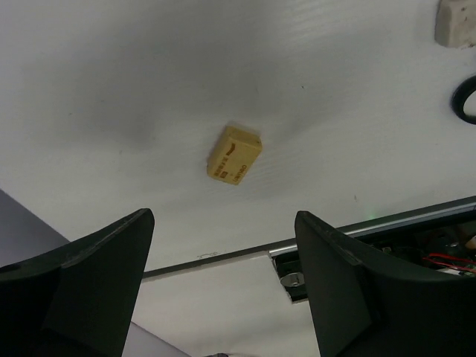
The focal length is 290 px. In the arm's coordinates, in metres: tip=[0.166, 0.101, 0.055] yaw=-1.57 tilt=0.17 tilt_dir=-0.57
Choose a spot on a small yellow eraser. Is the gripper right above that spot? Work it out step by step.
Small yellow eraser: at (239, 148)
Going straight down, the gripper lands at: (221, 170)
Offset right in the picture ≈ 0.011 m
Offset up in the picture ≈ 0.016 m
Picture right, in the arm's axes = (cos(yaw), sin(yaw)) = (cos(-1.57), sin(-1.57)) = (0.001, -1.000)
Picture up, in the arm's axes = (-sin(yaw), cos(yaw)) = (1.000, 0.001)
Move = offset right × picture right + offset up × picture up = 0.011 × (0.001, -1.000) + 0.016 × (1.000, 0.001) = (0.016, -0.011) m
Target = tip + move = (0.166, 0.101) + (0.016, -0.011) = (0.182, 0.090) m
Length of the move = √(0.016² + (-0.011)²) = 0.019 m
Lined up (within 0.02 m)? 0.019 < 0.02, so yes
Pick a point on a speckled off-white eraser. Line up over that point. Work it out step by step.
Speckled off-white eraser: at (455, 30)
Going straight down, the gripper lands at: (221, 170)
Offset right in the picture ≈ 0.109 m
Offset up in the picture ≈ 0.076 m
Picture right, in the arm's axes = (cos(yaw), sin(yaw)) = (cos(-1.57), sin(-1.57)) = (0.001, -1.000)
Picture up, in the arm's axes = (-sin(yaw), cos(yaw)) = (1.000, 0.001)
Move = offset right × picture right + offset up × picture up = 0.109 × (0.001, -1.000) + 0.076 × (1.000, 0.001) = (0.076, -0.109) m
Target = tip + move = (0.166, 0.101) + (0.076, -0.109) = (0.242, -0.008) m
Length of the move = √(0.076² + (-0.109)²) = 0.133 m
Already lined up (within 0.02 m)? 0.133 ≥ 0.02, so no
